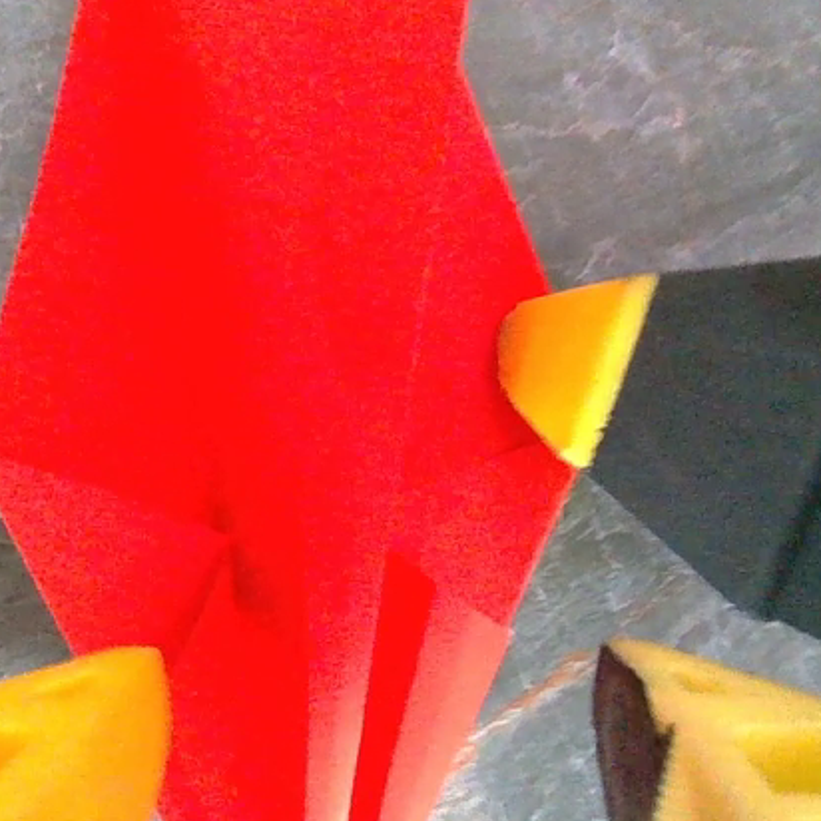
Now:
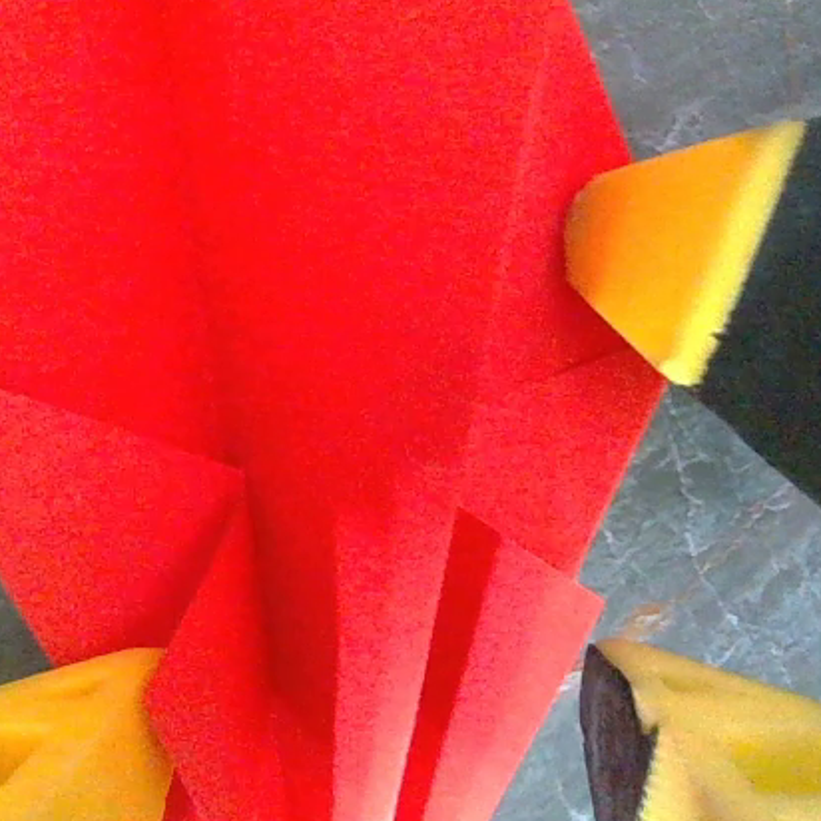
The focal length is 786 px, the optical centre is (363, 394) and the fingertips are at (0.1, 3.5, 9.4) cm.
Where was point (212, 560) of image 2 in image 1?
[205, 604]
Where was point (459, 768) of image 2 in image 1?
[405, 777]
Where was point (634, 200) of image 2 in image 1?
[543, 324]
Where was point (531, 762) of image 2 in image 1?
[474, 785]
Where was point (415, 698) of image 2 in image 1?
[361, 709]
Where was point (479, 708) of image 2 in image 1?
[419, 726]
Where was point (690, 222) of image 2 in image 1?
[581, 343]
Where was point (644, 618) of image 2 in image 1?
[573, 663]
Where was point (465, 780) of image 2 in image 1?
[415, 790]
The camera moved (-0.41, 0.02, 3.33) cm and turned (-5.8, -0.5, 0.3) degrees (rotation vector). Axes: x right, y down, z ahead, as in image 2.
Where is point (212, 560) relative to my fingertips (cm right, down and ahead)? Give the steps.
Same point in image 1: (205, 604)
Lens distortion: small
Corrected for the turn = (205, 604) rotated by (5.8, 0.5, -0.3) degrees = (216, 521)
Disparity in y = 521 − 560 = -39 px
Pixels from centre = 521 − 394 = 127 px
Depth = (focal length × move down − pixels from centre × move ahead) / disparity = (786 × 0.02 − 127 × 3.33) / (-39) = (15.72 − 422.91) / (-39) = -407.19 / (-39) = 10.4 cm
Right of the camera = (x − centre x) × depth / focal length = (212 − 363) × 10.4 / 786 = -2.0 cm
Down from the camera = (y − centre y) × depth / focal length = (560 − 394) × 10.4 / 786 = 2.2 cm
From the fingertips = (right, down, depth) − fingertips = (-2.0, 2.2, 10.4) − (0.1, 3.5, 9.4) = (-2.1, -1.3, 1.0) cm
Between the fingers? maybe
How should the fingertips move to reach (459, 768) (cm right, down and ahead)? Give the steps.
Same point in image 1: (405, 777)
Lens distortion: small
Corrected for the turn = (405, 777) rotated by (5.8, 0.5, -0.3) degrees = (412, 683)
Disparity in y = 683 − 768 = -85 px
Pixels from centre = 683 − 394 = 289 px
Depth = (focal length × move down − pixels from centre × move ahead) / disparity = (786 × 0.02 − 289 × 3.33) / (-85) = (15.72 − 962.37) / (-85) = -946.65 / (-85) = 11.1 cm
Right of the camera = (x − centre x) × depth / focal length = (459 − 363) × 11.1 / 786 = 1.4 cm
Down from the camera = (y − centre y) × depth / focal length = (768 − 394) × 11.1 / 786 = 5.3 cm
From the fingertips = (right, down, depth) − fingertips = (1.4, 5.3, 11.1) − (0.1, 3.5, 9.4) = (1.3, 1.8, 1.7) cm
Between the fingers? no
